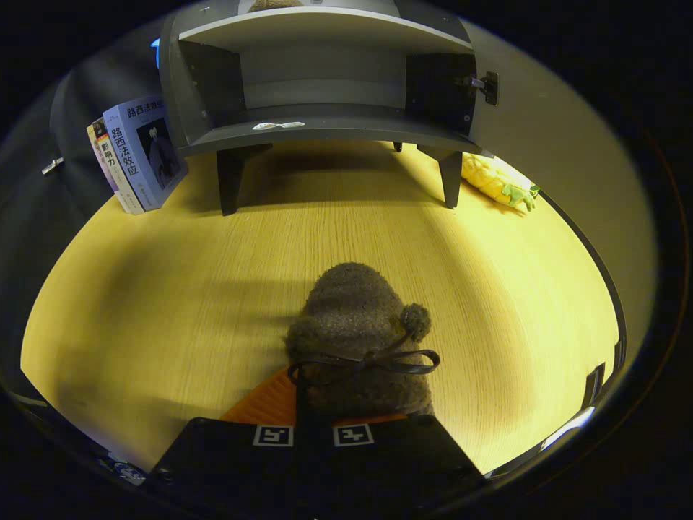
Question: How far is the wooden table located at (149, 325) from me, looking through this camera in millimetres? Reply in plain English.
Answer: The distance from the camera to the wooden table located at (149, 325) comes out to 165 millimeters.

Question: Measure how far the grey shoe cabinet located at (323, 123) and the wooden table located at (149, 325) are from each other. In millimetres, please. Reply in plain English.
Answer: In the real scene, the grey shoe cabinet located at (323, 123) and the wooden table located at (149, 325) are separated by 313 millimeters, point to point.

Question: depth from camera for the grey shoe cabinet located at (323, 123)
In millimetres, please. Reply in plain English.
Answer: Looking through the camera, the grey shoe cabinet located at (323, 123) is about 229 millimeters away.

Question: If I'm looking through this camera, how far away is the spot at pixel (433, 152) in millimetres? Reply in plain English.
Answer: From the lens, the spot at pixel (433, 152) is about 288 millimeters away.

